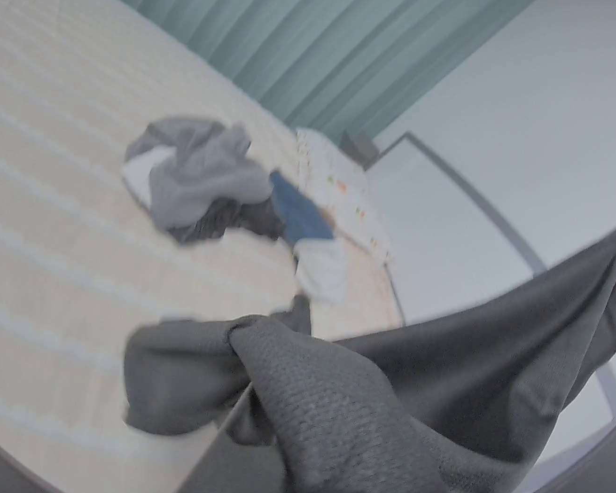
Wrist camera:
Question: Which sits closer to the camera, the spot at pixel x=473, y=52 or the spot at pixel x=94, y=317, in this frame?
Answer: the spot at pixel x=94, y=317

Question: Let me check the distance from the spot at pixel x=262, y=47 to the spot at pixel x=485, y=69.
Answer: 1287 millimetres

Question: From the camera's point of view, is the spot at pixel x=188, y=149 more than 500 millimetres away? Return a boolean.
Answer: false

